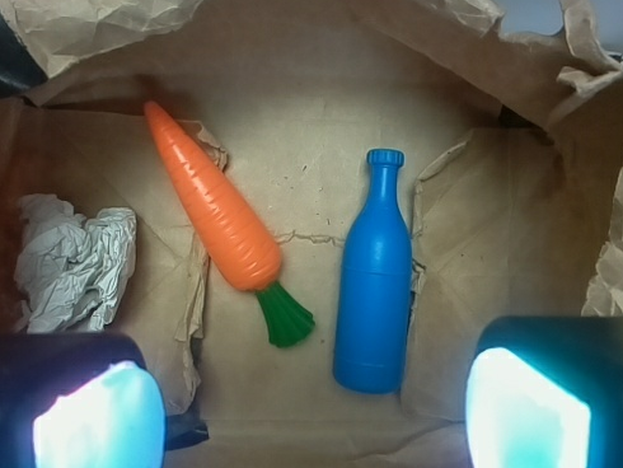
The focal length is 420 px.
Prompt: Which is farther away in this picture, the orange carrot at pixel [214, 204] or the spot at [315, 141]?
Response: the spot at [315, 141]

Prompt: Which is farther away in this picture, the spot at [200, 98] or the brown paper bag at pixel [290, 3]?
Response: the spot at [200, 98]

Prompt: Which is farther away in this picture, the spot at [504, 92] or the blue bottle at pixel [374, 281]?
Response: the blue bottle at pixel [374, 281]

